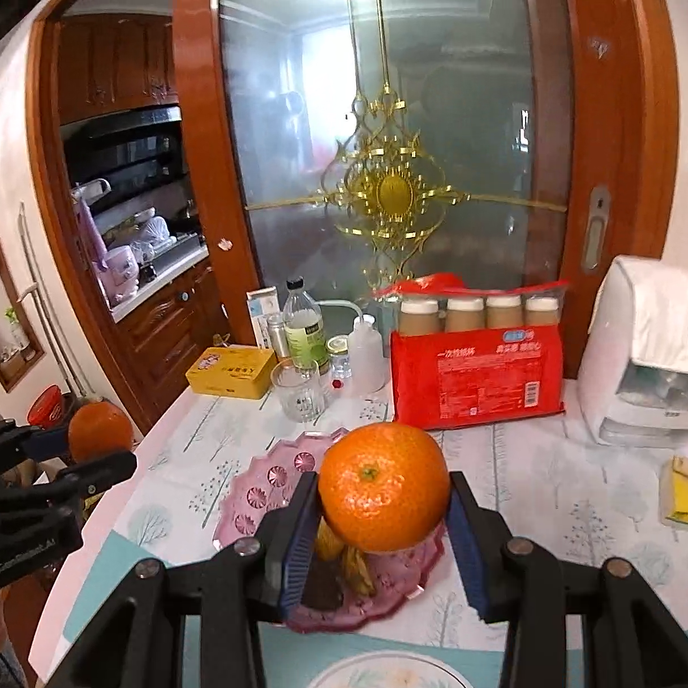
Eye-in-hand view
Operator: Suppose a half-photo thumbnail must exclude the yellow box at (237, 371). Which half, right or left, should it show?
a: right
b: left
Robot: a
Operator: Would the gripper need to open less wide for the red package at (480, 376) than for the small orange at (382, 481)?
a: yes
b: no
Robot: b
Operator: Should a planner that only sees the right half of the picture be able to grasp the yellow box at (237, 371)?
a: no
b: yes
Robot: a
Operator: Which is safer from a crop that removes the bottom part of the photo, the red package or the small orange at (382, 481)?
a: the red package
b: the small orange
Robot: a
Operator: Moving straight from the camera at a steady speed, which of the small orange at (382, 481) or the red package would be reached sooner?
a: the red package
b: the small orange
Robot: b
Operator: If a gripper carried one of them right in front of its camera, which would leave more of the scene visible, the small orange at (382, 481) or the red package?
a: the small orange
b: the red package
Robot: a
